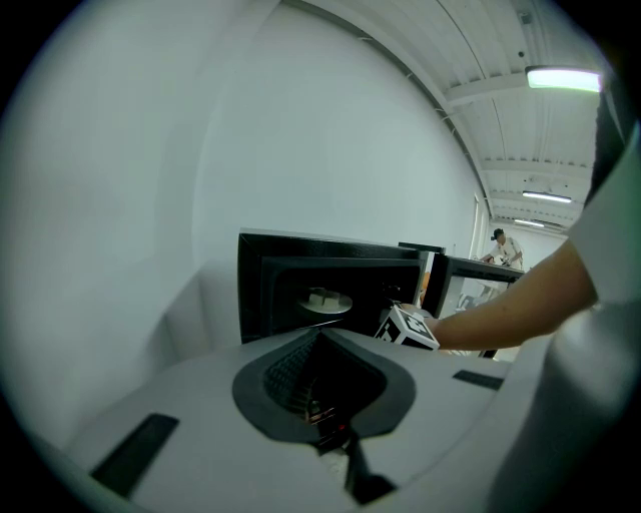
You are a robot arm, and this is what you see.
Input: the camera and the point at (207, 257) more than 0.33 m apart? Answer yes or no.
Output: yes
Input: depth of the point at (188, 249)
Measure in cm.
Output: 44.4 cm or so.
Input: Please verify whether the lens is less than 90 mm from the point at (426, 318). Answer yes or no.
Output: no
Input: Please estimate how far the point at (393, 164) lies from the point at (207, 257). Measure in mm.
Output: Roughly 1111 mm in a straight line.
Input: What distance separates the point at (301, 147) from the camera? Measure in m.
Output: Estimated at 0.563 m.
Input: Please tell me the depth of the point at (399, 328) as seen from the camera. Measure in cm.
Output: I'd say 17.7 cm.
